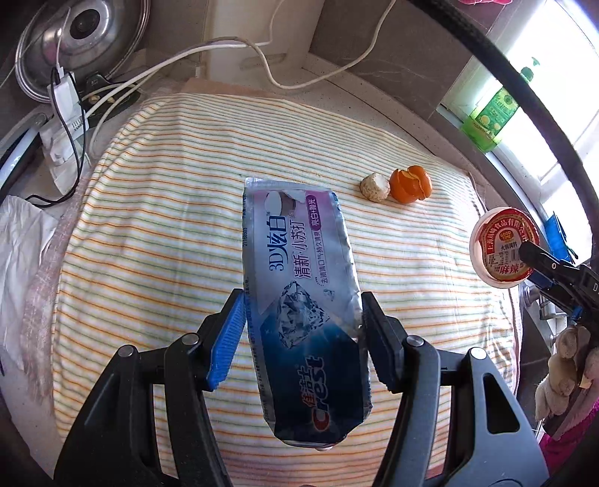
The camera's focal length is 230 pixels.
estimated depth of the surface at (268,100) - 0.298 metres
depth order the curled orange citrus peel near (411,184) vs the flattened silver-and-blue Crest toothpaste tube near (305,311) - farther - The curled orange citrus peel
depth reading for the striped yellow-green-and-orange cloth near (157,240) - 0.167 metres
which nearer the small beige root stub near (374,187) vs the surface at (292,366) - The surface at (292,366)
